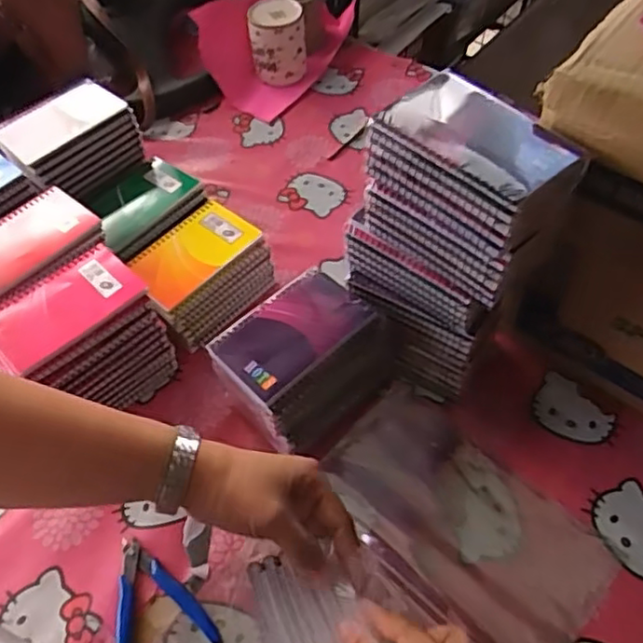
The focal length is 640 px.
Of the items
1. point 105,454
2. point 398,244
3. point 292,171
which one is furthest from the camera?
point 292,171

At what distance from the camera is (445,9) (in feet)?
3.97

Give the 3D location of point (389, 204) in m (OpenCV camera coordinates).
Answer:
(0.054, -0.094, 0.513)

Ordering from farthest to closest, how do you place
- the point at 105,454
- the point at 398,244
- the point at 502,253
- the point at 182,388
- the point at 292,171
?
the point at 292,171
the point at 182,388
the point at 398,244
the point at 502,253
the point at 105,454

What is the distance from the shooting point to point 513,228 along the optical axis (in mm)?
427

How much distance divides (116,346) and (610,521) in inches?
18.47

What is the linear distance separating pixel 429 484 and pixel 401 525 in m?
0.05

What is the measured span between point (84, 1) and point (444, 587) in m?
0.94

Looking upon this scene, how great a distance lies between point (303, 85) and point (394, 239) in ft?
1.75

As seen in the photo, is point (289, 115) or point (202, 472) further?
point (289, 115)

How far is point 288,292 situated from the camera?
58.7 cm

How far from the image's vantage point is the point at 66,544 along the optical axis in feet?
1.86

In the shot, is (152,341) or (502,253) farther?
(152,341)

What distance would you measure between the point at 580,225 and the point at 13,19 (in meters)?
0.75

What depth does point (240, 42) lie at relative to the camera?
93.2cm

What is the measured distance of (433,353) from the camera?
1.982 ft

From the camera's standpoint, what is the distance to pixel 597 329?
0.57 m

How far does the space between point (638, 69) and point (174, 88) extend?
2.204ft

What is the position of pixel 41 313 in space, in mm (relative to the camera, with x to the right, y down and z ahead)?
(-264, -7, 598)

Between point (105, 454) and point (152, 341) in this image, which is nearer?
point (105, 454)

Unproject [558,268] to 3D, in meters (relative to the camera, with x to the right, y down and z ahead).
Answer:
(0.206, -0.046, 0.556)

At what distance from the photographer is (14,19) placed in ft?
2.72

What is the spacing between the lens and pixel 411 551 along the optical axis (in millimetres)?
558
